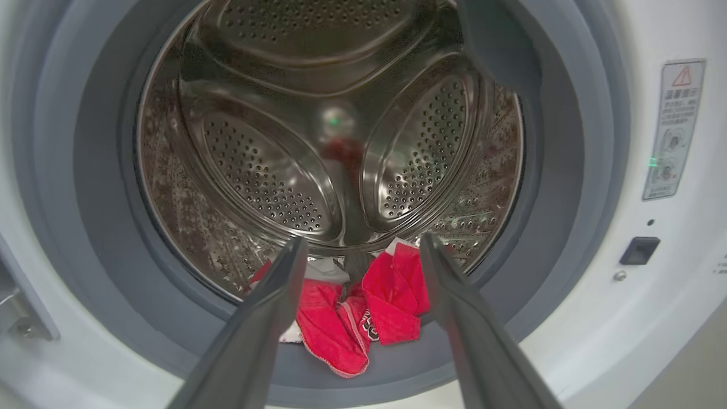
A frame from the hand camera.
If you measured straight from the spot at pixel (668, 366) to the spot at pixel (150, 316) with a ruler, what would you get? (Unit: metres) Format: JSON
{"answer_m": 0.42}
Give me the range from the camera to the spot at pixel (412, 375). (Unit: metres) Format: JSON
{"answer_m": 0.24}
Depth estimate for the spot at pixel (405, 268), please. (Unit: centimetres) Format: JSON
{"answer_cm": 28}
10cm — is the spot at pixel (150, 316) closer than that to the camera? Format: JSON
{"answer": false}
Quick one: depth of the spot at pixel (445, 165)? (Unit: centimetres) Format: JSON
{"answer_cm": 50}
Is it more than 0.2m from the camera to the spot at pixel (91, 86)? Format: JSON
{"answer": false}
